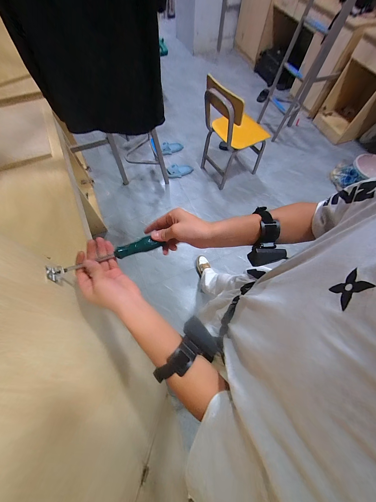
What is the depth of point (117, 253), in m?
0.36
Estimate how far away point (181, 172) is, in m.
1.75
